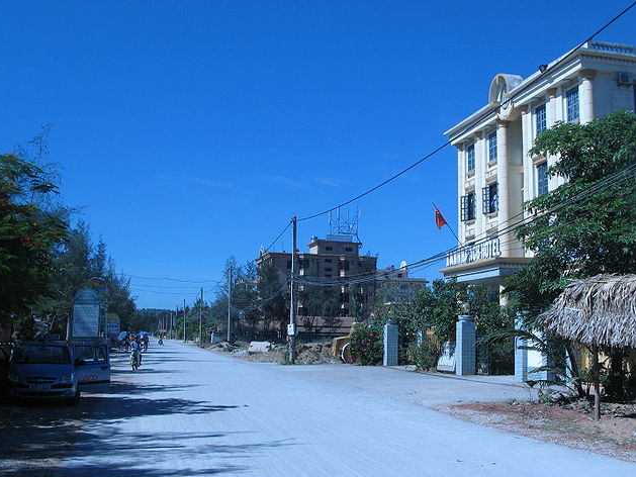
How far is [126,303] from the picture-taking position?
7229 cm

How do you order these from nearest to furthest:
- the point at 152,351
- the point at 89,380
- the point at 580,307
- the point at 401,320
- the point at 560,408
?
the point at 580,307 → the point at 560,408 → the point at 89,380 → the point at 401,320 → the point at 152,351

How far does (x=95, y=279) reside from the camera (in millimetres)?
33394

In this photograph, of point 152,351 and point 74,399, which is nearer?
point 74,399

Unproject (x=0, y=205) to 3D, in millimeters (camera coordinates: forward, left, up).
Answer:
(16144, 7072, 738)

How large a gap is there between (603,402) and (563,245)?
4.01 metres

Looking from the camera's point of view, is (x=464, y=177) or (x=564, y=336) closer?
(x=564, y=336)

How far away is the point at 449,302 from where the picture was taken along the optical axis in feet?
104

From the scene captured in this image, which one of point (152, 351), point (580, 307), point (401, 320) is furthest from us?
point (152, 351)

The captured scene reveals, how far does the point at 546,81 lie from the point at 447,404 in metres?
22.1

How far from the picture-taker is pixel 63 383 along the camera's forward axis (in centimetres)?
1789

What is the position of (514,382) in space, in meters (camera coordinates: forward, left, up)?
(25.13, -7.00, -5.14)

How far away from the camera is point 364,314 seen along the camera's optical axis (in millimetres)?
76809

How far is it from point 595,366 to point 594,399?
274 cm

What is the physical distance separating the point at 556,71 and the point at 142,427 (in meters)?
27.9

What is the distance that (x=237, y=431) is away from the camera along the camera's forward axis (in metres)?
13.4

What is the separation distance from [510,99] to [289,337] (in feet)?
64.0

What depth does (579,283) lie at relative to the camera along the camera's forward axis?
14.8m

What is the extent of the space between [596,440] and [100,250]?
148 ft

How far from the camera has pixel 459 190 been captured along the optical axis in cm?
4576

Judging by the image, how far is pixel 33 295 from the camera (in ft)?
60.3

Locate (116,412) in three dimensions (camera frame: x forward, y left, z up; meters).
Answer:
(16.98, 4.71, -4.09)
